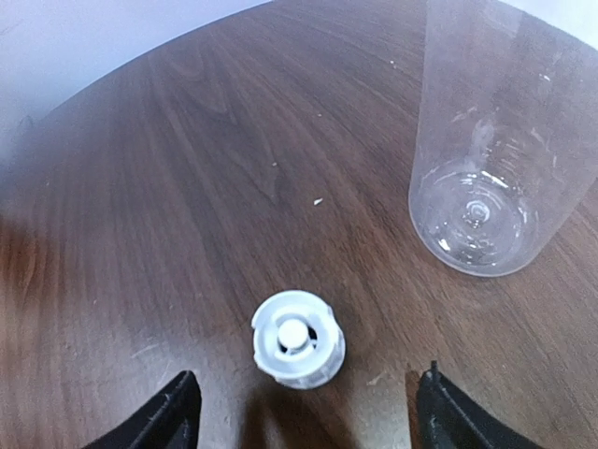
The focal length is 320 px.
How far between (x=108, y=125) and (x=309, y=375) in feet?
0.914

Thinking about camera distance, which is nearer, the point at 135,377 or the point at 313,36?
the point at 135,377

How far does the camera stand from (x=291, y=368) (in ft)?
0.308

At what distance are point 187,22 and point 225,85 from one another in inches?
10.06

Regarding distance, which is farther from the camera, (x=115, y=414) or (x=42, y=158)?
(x=42, y=158)

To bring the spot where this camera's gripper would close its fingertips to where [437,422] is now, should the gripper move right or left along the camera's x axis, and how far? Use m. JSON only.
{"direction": "right", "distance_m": 0.039}

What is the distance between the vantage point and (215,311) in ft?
0.434

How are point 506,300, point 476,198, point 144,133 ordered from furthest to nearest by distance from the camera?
point 144,133 → point 506,300 → point 476,198

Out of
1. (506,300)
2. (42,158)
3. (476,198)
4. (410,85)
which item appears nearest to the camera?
(476,198)

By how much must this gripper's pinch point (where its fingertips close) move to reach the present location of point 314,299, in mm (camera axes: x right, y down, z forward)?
(2, -29, 12)

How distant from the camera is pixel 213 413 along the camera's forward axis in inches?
4.19

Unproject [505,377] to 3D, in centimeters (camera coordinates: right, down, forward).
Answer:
(7.8, 6.0, 9.5)

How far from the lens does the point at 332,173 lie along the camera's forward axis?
0.547ft

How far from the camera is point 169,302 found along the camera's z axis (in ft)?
0.451

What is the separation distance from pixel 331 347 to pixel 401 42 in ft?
0.875

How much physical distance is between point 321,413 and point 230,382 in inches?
1.51

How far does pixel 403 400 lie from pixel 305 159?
13.1cm

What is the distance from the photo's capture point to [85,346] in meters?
0.129

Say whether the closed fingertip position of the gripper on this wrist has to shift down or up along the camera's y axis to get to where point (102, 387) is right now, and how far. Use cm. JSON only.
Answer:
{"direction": "down", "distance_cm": 2.4}

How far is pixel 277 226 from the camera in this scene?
15.3 cm

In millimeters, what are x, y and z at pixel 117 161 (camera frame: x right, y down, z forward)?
(-143, -47, 212)

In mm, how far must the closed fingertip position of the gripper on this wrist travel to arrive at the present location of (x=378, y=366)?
32

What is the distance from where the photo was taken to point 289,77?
233 mm

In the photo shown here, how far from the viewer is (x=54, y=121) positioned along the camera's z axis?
0.301 meters

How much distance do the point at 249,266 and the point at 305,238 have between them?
28 mm

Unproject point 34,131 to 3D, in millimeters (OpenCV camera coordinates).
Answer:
(-362, -122, 306)

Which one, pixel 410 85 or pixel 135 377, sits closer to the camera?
pixel 135 377
